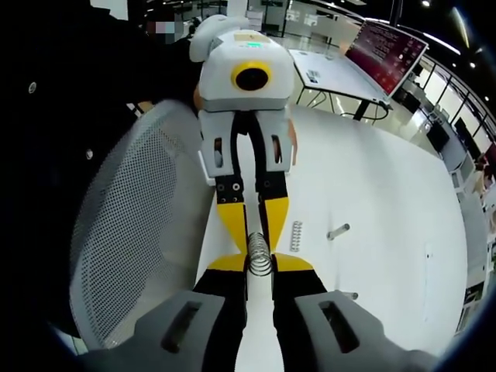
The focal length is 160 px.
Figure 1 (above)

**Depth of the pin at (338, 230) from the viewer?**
Approx. 23.3 centimetres

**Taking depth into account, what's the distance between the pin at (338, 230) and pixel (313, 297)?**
Approx. 21.5 centimetres

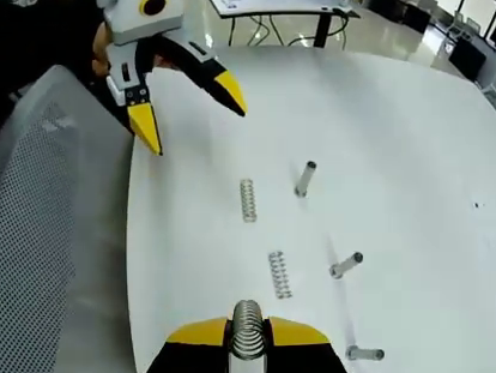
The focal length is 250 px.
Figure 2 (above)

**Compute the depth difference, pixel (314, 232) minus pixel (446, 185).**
Approx. -6.2 centimetres

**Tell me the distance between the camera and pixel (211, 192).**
Approx. 31.5 centimetres

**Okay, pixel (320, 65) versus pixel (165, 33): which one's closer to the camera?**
Pixel (165, 33)

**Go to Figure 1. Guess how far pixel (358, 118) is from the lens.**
Approx. 56.1 centimetres

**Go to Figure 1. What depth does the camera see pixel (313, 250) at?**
Approx. 25.1 centimetres

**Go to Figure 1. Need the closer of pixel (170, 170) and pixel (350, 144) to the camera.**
Pixel (170, 170)

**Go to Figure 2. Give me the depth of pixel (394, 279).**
Approx. 26.1 centimetres

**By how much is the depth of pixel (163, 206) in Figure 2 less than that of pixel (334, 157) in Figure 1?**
7.2 centimetres

